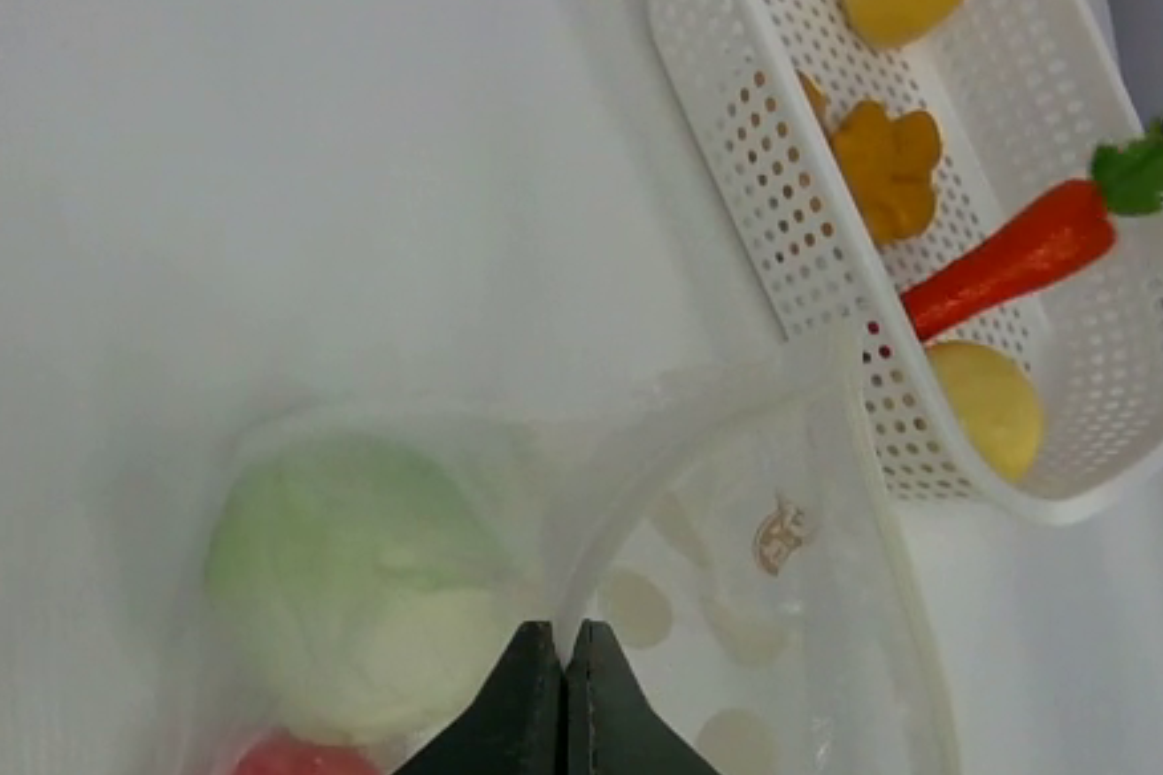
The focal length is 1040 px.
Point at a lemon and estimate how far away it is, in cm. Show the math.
Position in the image: (997, 402)
Endpoints: (961, 343), (1031, 465)
Size in the image = √((1031 − 961)² + (465 − 343)²) = 141 px
Real size ≈ 6.4 cm
Distance from the camera = focal length × real size / size in the image = 1040 × 6.4 / 141 = 47.2 cm
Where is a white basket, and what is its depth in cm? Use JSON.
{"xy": [1018, 83], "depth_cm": 56.6}
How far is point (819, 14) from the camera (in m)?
0.556
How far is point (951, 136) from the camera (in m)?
0.591
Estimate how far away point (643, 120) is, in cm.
48.8
